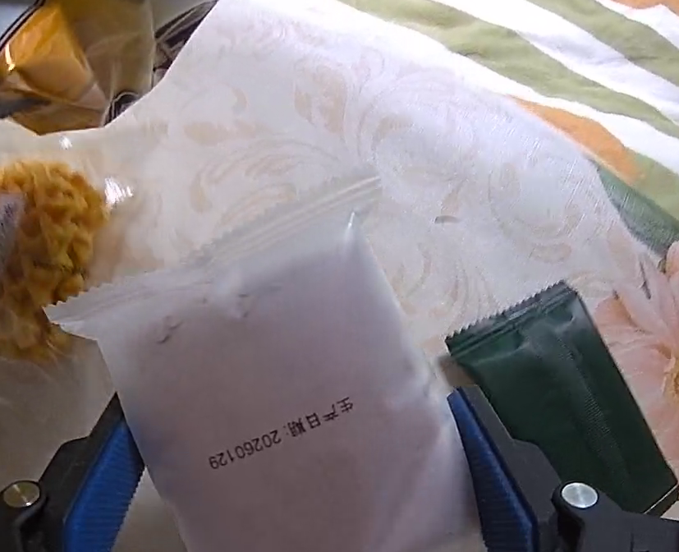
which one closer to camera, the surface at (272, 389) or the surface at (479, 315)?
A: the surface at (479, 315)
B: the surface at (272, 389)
B
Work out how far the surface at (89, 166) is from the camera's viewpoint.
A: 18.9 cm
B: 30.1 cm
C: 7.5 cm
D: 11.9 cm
A
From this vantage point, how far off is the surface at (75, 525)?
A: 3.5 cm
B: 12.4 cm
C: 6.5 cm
C
